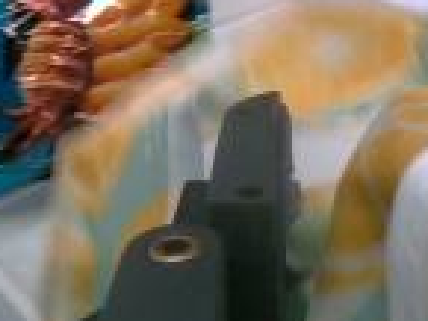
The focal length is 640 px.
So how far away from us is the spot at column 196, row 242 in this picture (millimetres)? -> The camera is 74 millimetres from the spot at column 196, row 242.
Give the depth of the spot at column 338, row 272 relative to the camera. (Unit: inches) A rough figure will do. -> It's 4 inches away.
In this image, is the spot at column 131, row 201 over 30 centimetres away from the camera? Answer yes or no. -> No
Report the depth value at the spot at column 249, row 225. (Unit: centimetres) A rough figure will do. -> I'd estimate 8 centimetres.
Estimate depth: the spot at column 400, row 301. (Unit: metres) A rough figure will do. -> Its depth is about 0.08 metres.
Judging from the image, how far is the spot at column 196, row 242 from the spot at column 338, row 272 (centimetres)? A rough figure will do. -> About 3 centimetres apart.
